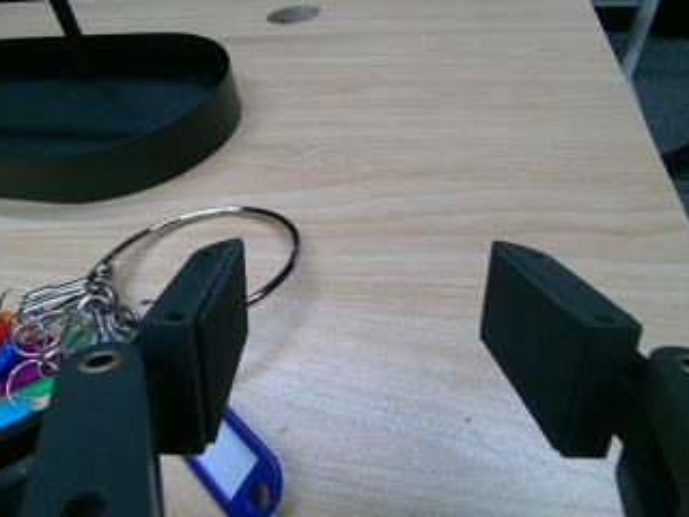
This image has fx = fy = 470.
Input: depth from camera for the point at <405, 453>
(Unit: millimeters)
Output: Depth: 141 millimeters.
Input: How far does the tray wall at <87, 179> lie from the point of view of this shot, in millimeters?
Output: Depth: 235 millimeters.
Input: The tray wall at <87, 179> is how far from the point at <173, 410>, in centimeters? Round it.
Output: Somewhere around 20 centimeters.
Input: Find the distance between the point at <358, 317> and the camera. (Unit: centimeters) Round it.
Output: Its depth is about 18 centimeters.
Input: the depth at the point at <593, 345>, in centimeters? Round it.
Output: Estimated at 7 centimeters.
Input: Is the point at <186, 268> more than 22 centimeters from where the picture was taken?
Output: No.
